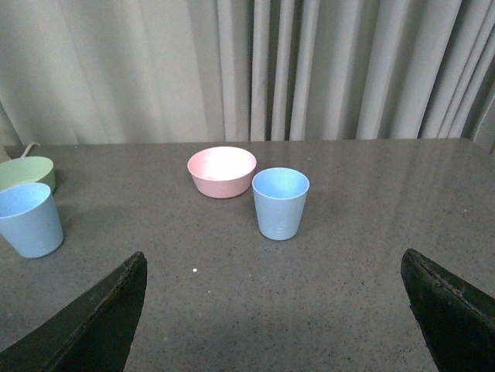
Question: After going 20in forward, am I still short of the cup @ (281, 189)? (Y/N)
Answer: N

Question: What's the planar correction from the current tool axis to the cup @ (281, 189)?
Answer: right 1.6in and down 6.2in

